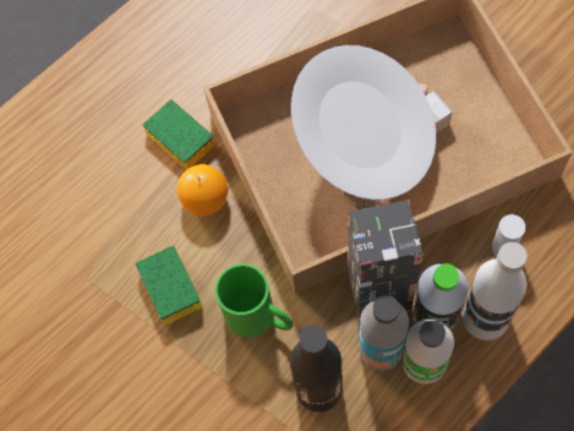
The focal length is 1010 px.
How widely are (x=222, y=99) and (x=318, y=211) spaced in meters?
0.210

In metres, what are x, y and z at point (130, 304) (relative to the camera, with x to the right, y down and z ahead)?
(-0.208, 0.118, 1.341)

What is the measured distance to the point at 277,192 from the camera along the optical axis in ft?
4.559

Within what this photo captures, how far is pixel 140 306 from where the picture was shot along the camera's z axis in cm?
133.9

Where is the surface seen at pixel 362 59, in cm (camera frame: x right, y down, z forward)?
(10.3, -21.1, 136.1)

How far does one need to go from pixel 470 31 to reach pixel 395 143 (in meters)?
0.235

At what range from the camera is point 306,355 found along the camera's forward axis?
3.570ft

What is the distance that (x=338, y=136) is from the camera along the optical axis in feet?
4.342

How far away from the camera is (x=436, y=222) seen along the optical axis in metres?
1.323

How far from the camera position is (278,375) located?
1293 mm

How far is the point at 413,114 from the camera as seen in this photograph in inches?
54.09

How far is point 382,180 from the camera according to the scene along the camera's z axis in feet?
4.343

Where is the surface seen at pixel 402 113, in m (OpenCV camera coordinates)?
(0.157, -0.139, 1.373)

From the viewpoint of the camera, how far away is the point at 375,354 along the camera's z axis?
1.222 metres

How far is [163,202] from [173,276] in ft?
0.412
